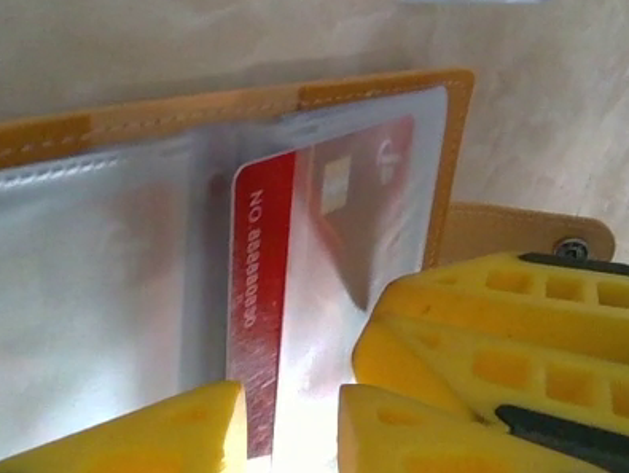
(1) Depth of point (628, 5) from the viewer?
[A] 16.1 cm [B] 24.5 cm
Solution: B
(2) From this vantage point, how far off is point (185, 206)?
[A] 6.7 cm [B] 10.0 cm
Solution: B
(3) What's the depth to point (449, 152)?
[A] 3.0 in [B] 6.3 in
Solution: B
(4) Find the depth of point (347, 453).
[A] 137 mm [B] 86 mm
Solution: B
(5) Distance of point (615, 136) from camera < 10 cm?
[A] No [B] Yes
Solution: A
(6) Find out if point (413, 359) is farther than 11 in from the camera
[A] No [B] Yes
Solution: A
